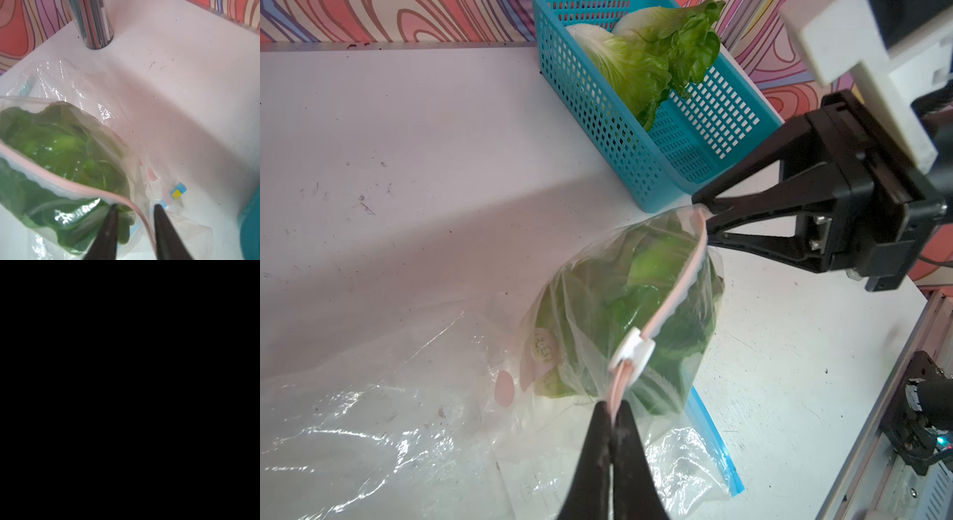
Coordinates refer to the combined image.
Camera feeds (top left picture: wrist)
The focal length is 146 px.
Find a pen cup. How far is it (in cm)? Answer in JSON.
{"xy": [92, 22], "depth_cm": 33.4}
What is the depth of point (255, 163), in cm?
23.9
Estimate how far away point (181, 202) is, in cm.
23.7
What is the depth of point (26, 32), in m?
0.43
